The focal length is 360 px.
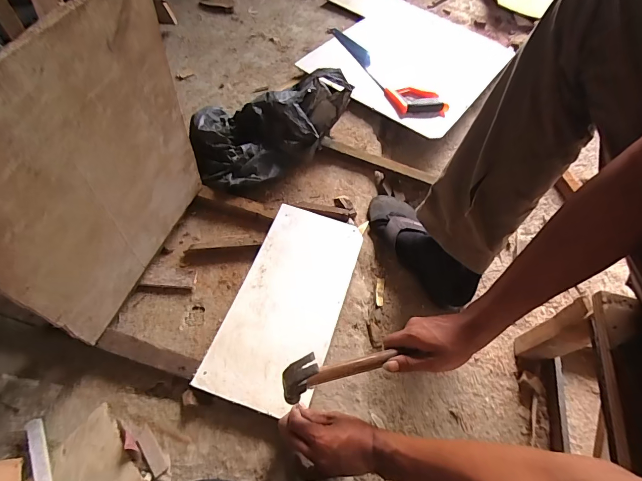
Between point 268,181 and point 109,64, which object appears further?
point 268,181

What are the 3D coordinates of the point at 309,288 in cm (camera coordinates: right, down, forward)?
(-2.1, 8.4, 61.6)

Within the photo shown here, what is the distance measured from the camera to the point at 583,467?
0.257 meters

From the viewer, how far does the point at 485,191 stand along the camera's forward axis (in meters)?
0.508

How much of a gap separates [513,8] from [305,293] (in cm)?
132.1

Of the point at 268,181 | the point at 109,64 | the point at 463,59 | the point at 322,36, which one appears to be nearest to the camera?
the point at 109,64

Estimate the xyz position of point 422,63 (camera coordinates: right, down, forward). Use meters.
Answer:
(0.345, -0.606, 1.214)

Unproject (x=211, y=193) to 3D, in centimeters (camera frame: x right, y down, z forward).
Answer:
(-21.8, -9.3, 70.7)

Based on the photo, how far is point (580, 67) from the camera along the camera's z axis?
0.409 m

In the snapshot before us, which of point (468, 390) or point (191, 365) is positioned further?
point (468, 390)

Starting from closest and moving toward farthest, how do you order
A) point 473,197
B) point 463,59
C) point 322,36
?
point 473,197, point 322,36, point 463,59

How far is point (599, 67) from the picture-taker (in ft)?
1.314

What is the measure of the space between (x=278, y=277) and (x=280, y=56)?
0.708 metres

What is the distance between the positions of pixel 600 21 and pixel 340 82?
46.2cm

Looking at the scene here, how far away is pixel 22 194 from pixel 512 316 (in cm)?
54.3

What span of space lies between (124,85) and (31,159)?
0.478 ft

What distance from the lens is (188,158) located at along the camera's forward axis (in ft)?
2.045

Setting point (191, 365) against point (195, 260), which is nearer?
point (191, 365)

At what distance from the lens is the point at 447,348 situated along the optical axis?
1.464 ft

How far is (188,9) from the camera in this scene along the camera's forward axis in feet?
3.510

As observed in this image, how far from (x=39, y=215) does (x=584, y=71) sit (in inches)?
24.53

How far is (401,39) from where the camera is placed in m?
1.174

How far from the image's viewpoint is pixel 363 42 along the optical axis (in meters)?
1.134
